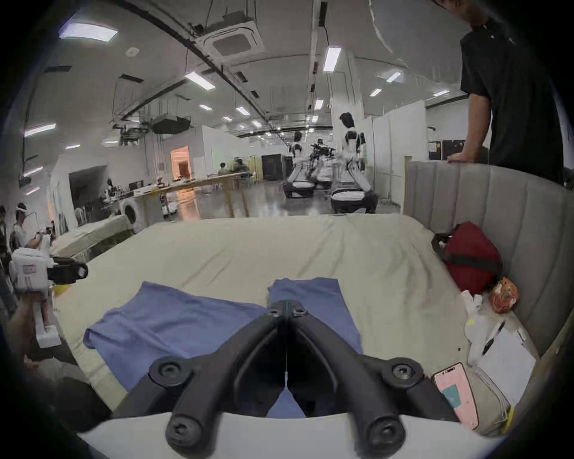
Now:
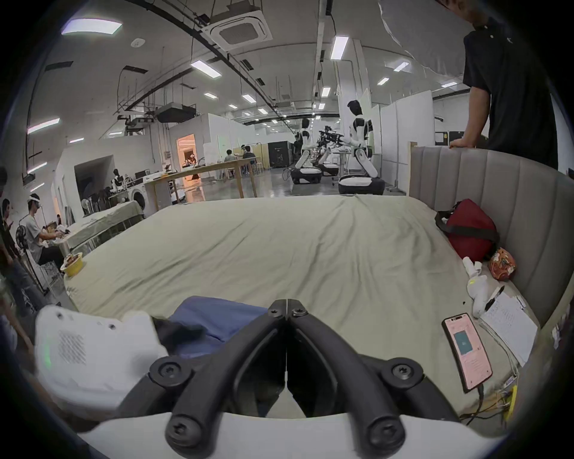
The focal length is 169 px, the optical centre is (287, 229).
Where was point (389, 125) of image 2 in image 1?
[382, 136]
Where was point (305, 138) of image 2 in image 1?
[297, 151]
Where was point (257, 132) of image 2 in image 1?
[251, 145]
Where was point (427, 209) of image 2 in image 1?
[423, 230]
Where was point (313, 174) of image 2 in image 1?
[305, 188]
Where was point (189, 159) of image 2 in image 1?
[182, 172]
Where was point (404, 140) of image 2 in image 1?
[397, 151]
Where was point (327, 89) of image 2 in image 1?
[320, 101]
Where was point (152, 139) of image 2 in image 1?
[147, 150]
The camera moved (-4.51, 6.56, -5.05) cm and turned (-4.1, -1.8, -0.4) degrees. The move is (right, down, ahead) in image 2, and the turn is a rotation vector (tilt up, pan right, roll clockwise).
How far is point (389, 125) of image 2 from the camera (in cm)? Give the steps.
Match in image 1: (382, 136)
Lens distortion: too large to triangulate
Estimated depth ≈ 261.4 cm
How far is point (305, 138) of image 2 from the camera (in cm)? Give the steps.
Match in image 1: (297, 151)
Lens distortion: too large to triangulate
Estimated depth ≈ 338.7 cm
